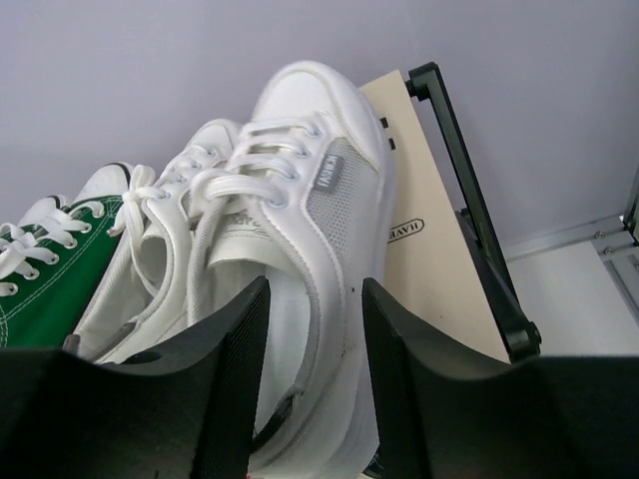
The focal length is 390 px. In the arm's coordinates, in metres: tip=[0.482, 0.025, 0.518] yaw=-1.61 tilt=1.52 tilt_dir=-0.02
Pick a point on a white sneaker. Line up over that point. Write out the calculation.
White sneaker: at (305, 224)
Where the gripper would land: (313, 286)
Offset right in the image: about -0.001 m
Offset up in the image: about 0.026 m
Image right, in the arm's axes = (cos(yaw), sin(yaw)) = (cos(-1.61), sin(-1.61)) = (-0.039, -0.999)
Image up, in the arm's axes = (-sin(yaw), cos(yaw)) = (0.999, -0.039)
Move = offset right * image right + offset up * image up = -0.001 * (-0.039, -0.999) + 0.026 * (0.999, -0.039) = (0.026, 0.000) m
Target = tip + move = (0.482, 0.025) + (0.026, 0.000) = (0.508, 0.025) m
Length of the move = sqrt(0.026^2 + 0.000^2) = 0.026 m
Lined up before the move (within 0.02 m)? 0.026 >= 0.02, so no
